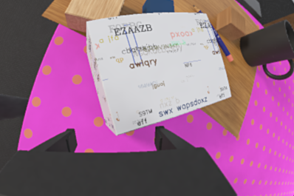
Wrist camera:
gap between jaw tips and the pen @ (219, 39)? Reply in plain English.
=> I'd put it at 23.8 cm.
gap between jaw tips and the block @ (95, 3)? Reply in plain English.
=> I'd put it at 14.7 cm.
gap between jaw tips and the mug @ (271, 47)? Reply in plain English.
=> I'd put it at 29.2 cm.
